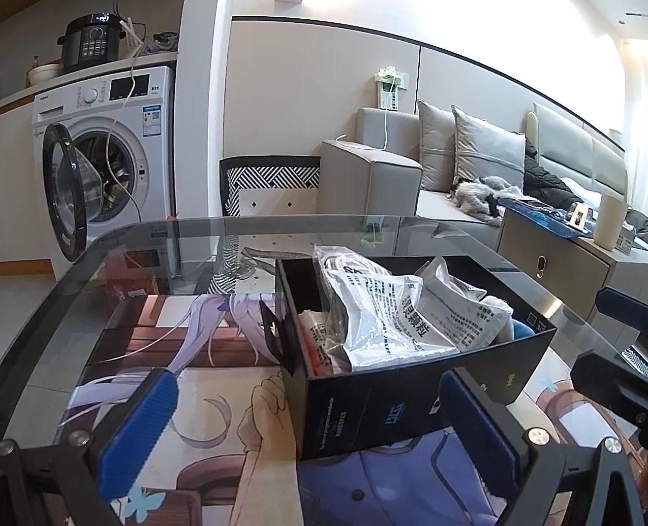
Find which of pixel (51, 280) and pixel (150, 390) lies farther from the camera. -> Pixel (51, 280)
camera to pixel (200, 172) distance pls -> 1.041m
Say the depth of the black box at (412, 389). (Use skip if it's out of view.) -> 0.147m
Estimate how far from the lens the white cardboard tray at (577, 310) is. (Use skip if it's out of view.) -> skip
